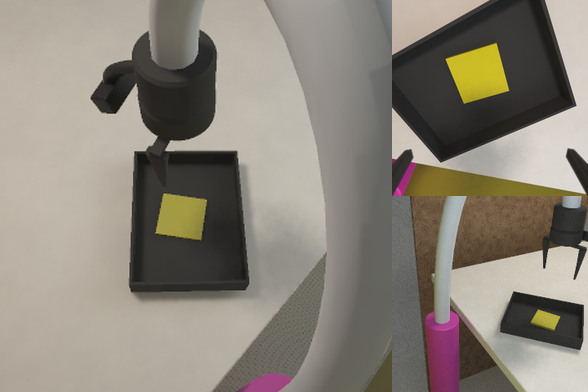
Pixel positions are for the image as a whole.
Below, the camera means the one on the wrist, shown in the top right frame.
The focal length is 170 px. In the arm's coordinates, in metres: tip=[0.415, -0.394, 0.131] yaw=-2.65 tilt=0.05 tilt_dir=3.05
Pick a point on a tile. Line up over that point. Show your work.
Tile: pixel (478, 73)
Going straight down, the gripper lands at: (484, 70)
Offset right in the image ≈ -0.009 m
Offset up in the image ≈ -0.003 m
Image right, in the arm's axes = (cos(yaw), sin(yaw)) = (cos(-2.65), sin(-2.65)) = (-0.882, -0.472)
Image up, in the arm's axes = (-sin(yaw), cos(yaw)) = (0.472, -0.882)
Move = offset right · image right + offset up · image up = -0.009 · (-0.882, -0.472) + (-0.003) · (0.472, -0.882) = (0.007, 0.007) m
Target = tip + move = (0.415, -0.394) + (0.007, 0.007) = (0.422, -0.387) m
Length of the move = √(0.007² + 0.007²) = 0.010 m
Lined up to begin with (within 0.02 m)? 0.010 < 0.02, so yes
